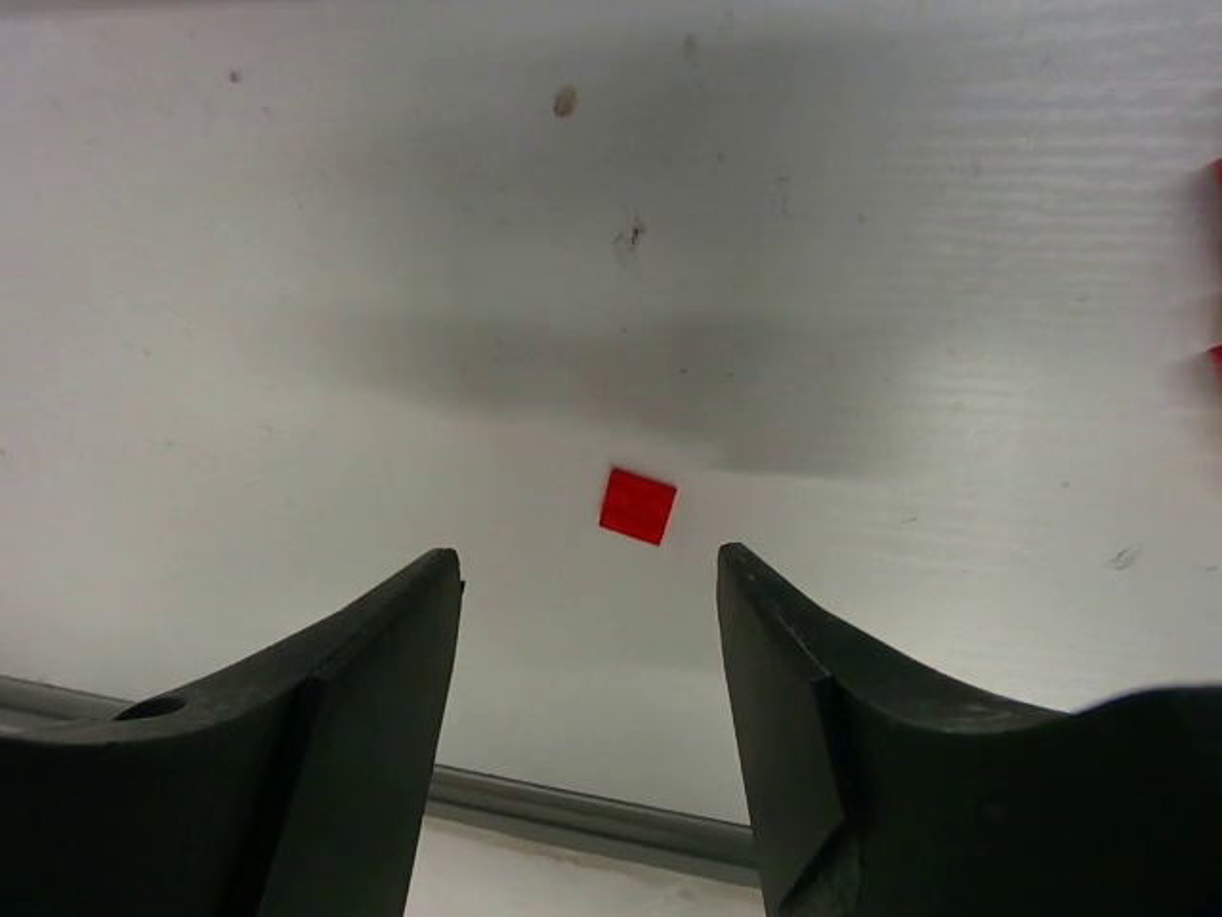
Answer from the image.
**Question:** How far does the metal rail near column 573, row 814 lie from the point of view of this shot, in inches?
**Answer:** 10.1 inches

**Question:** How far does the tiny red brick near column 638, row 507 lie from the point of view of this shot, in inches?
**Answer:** 7.0 inches

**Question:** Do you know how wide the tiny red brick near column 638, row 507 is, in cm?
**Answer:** 1.7 centimetres

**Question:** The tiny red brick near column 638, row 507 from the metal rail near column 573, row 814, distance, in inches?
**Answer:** 5.3 inches

